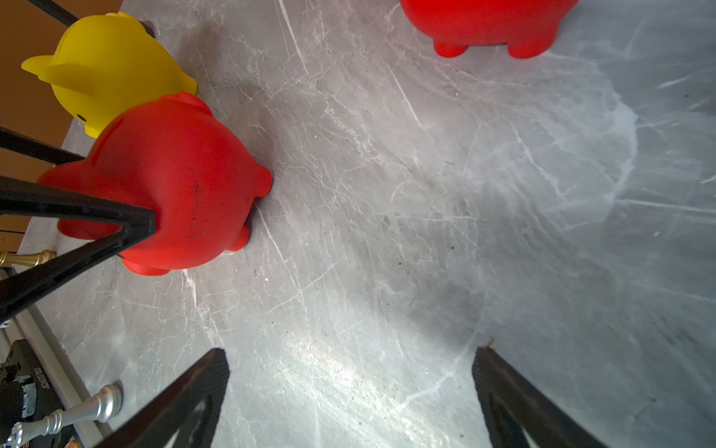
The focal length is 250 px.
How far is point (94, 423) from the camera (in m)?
0.28
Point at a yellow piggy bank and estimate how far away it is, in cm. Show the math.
Pixel: (110, 69)
Endpoints: (71, 114), (151, 37)
Size in the image = √((151 − 71)² + (114 − 37)²) = 111 px
Physical size ≈ 10.4 cm
Distance from the camera = focal length × physical size ÷ size in the image = 250 × 10.4 ÷ 111 = 23.4 cm
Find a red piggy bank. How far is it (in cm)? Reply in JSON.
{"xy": [167, 162], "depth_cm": 15.5}
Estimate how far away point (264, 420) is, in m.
0.19
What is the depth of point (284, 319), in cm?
19.9
